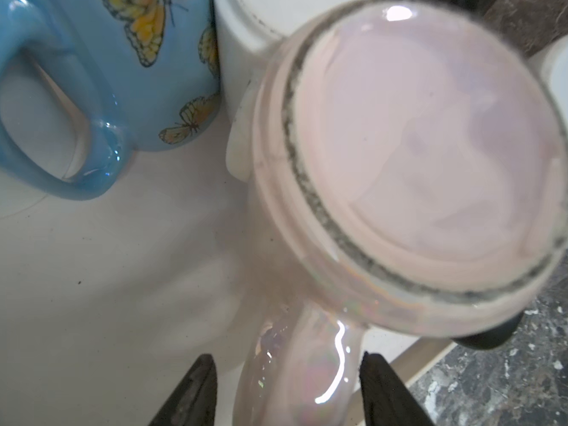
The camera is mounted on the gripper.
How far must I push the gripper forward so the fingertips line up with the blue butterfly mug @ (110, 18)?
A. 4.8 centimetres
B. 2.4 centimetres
A. 4.8 centimetres
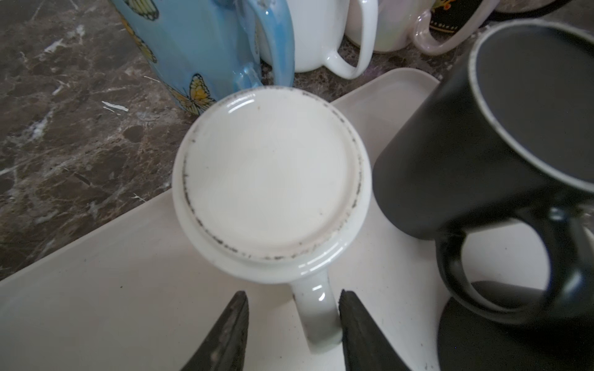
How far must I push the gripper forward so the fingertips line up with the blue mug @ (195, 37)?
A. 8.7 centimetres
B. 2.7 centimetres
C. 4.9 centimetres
A. 8.7 centimetres
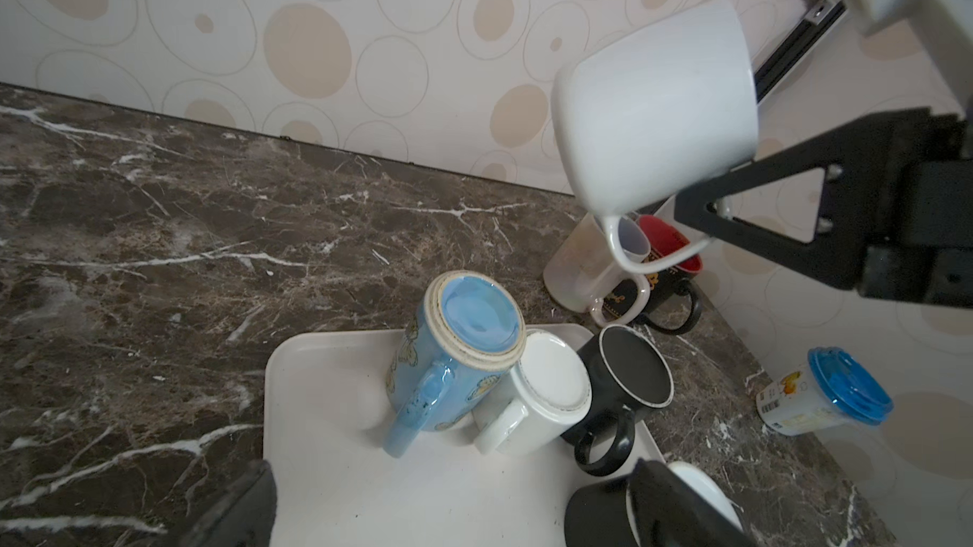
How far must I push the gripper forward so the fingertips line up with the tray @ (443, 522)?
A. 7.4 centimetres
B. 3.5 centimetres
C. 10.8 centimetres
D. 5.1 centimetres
C. 10.8 centimetres
